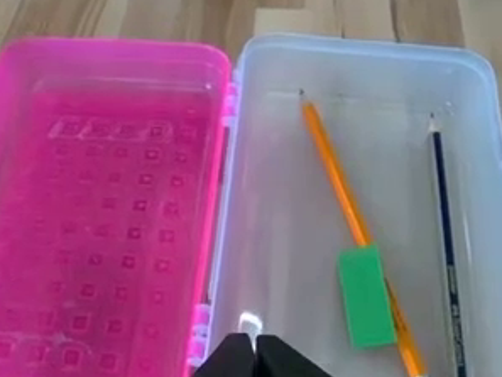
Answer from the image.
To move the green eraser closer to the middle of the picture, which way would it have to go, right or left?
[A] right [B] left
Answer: B
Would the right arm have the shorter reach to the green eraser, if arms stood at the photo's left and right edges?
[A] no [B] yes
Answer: B
